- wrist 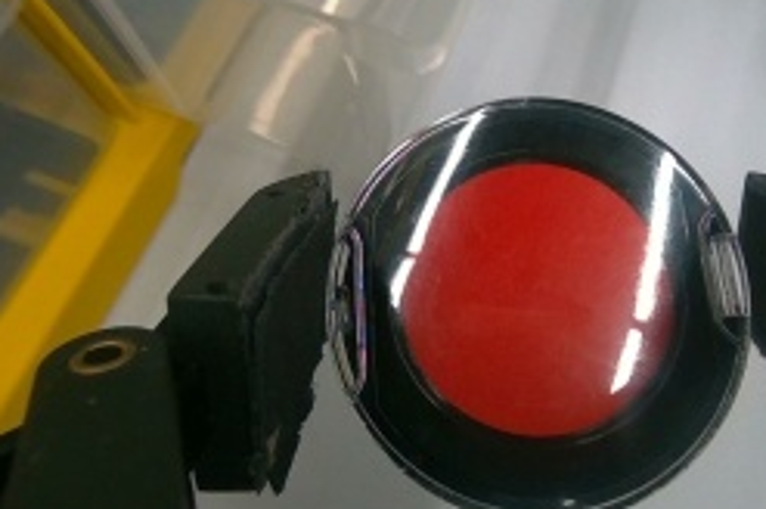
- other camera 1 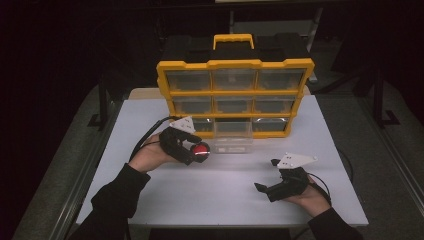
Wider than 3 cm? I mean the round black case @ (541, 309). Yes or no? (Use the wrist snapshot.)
Yes
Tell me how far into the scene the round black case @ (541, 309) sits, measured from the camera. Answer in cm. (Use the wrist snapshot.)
8.3 cm
